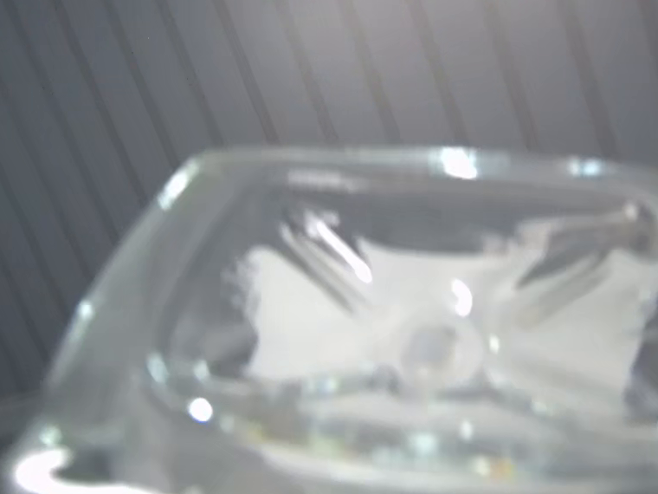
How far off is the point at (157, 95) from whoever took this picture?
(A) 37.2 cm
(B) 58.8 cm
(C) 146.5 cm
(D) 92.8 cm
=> B
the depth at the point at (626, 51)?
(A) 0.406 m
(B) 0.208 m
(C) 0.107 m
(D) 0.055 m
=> A
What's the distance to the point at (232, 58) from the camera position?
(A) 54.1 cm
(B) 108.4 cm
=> A
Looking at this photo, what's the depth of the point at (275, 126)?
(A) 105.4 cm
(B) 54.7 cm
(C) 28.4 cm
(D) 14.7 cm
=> B
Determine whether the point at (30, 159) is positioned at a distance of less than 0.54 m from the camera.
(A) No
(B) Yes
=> A
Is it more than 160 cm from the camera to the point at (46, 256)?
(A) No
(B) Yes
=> A
